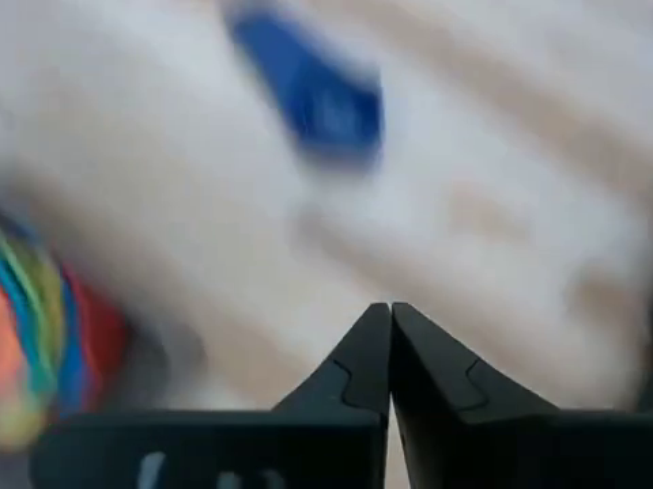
From the end effector fingertips to the blue cup located at (317,95) it is 19.1 centimeters.
